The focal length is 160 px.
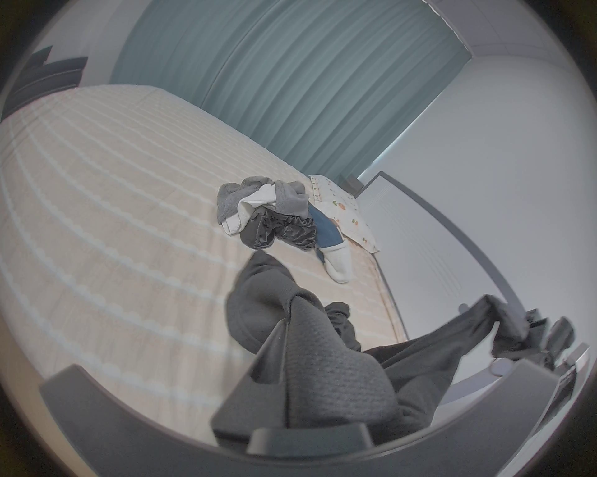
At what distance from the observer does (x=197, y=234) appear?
0.982 ft

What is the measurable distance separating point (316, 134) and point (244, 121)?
0.69 meters

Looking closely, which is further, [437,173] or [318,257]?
[437,173]

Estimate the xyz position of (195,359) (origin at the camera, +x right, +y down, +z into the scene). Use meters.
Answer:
(-0.139, 0.165, 0.163)

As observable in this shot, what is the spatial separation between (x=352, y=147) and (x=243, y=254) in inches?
62.75

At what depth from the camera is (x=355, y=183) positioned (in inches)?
57.98

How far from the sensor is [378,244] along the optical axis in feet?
2.98

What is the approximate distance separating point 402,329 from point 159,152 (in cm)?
108.2

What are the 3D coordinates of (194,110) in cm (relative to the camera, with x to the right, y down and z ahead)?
(-71.9, -88.7, 80.7)

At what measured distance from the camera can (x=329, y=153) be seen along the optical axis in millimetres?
1491

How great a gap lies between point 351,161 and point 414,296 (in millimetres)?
1427

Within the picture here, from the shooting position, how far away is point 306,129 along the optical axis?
1325 mm

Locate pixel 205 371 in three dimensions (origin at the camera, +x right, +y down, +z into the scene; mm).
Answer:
(-126, 180, 160)

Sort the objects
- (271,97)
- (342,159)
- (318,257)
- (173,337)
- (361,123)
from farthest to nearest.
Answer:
1. (342,159)
2. (361,123)
3. (271,97)
4. (318,257)
5. (173,337)

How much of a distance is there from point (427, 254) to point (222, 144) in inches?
43.59

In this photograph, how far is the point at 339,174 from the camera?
1.64 m

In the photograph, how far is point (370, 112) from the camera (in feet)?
3.94

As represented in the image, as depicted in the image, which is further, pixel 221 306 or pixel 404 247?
pixel 404 247

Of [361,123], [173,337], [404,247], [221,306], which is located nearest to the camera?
[173,337]

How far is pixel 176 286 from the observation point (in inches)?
8.34

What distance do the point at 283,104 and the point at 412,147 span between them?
117.3 centimetres

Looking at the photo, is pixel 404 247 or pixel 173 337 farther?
pixel 404 247

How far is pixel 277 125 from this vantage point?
1.30m
